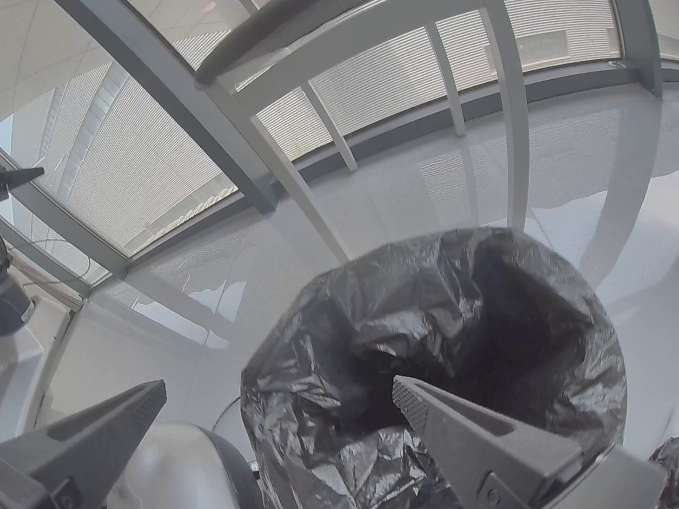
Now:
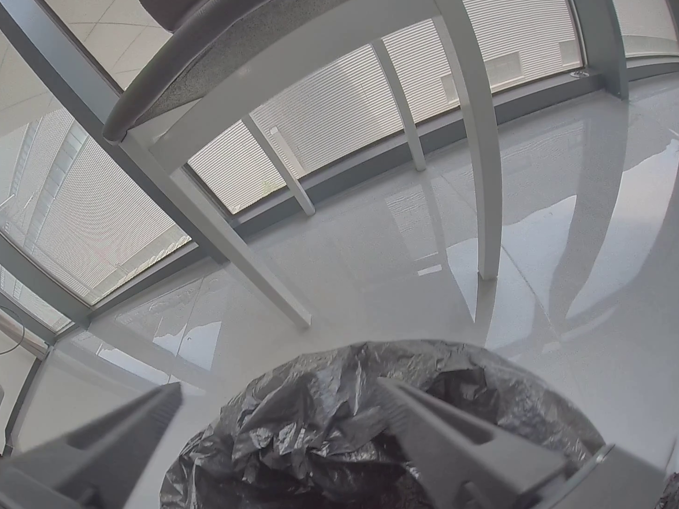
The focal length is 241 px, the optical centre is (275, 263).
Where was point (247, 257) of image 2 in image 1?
[310, 197]
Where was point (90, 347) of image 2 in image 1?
[126, 300]
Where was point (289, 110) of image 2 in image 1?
[337, 70]
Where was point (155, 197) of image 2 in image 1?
[205, 148]
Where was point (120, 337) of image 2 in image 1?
[158, 289]
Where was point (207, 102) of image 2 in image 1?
[294, 57]
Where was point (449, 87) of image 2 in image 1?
[490, 58]
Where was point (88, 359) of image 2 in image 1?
[123, 312]
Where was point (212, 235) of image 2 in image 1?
[279, 174]
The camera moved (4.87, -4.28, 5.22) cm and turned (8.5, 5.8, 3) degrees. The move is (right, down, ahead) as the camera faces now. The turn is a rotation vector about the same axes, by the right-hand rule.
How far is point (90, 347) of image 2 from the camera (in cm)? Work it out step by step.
Match in image 1: (126, 300)
Lens distortion: too large to triangulate
Depth by eye ≈ 110.8 cm
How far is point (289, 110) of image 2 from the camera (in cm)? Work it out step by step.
Match in image 1: (337, 70)
Lens distortion: too large to triangulate
Depth by eye ≈ 58.3 cm
